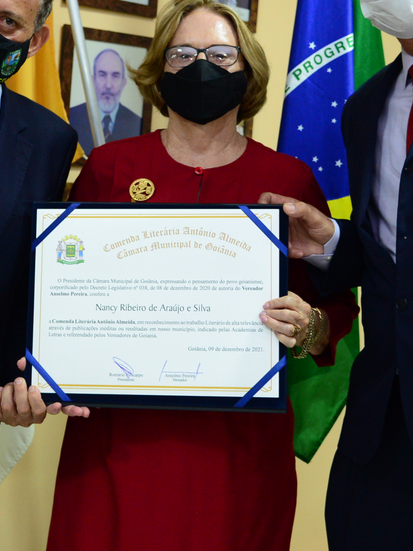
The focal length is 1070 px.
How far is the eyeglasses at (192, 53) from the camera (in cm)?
187.0
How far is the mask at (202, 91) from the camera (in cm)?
184.0
